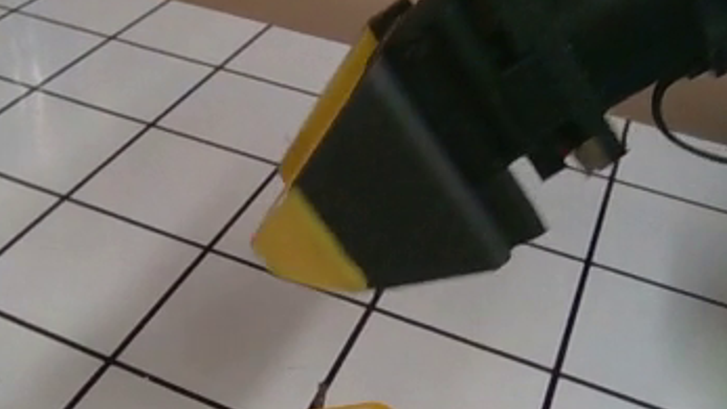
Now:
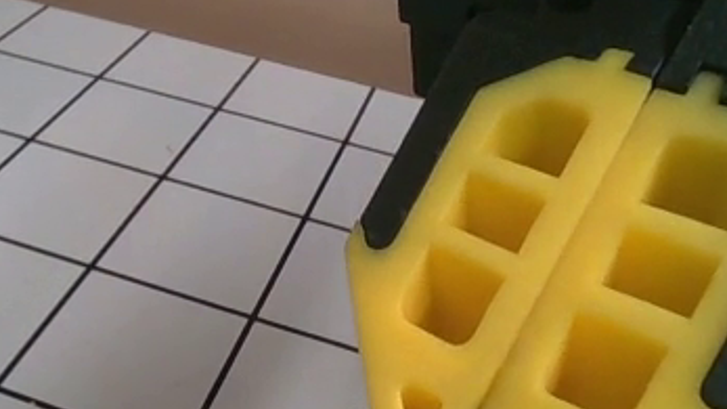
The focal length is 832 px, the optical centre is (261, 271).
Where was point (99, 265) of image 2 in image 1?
[216, 248]
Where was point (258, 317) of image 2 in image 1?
[376, 307]
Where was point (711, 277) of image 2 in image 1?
out of view
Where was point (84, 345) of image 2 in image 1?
[200, 324]
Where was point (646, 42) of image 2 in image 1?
moved
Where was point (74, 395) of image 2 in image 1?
[188, 373]
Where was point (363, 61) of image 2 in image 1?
hidden
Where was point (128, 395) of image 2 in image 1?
[242, 376]
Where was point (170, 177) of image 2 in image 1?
hidden
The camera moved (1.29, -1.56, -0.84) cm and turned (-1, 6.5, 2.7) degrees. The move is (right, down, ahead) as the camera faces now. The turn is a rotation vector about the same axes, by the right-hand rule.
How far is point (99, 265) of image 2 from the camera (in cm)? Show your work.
Same point in image 1: (216, 248)
Lens distortion: small
Without the rotation = (216, 248) rotated by (1, -6.5, -2.7) degrees = (119, 237)
Disparity in y = 237 − 265 = -28 px
Pixels from centre = 237 − 271 = -34 px
Depth = (focal length × move down − pixels from centre × move ahead) ÷ disparity = (832 × (-1.56) − (-34) × (-0.84)) ÷ (-28) = (-1297.92 − 28.56) ÷ (-28) = -1326.48 ÷ (-28) = 47.4 cm
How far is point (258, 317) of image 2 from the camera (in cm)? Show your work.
Same point in image 1: (376, 307)
Lens distortion: small
Without the rotation = (376, 307) rotated by (1, -6.5, -2.7) degrees = (282, 289)
Disparity in y = 289 − 317 = -28 px
Pixels from centre = 289 − 271 = 18 px
Depth = (focal length × move down − pixels from centre × move ahead) ÷ disparity = (832 × (-1.56) − 18 × (-0.84)) ÷ (-28) = (-1297.92 − (-15.12)) ÷ (-28) = -1282.8 ÷ (-28) = 45.8 cm
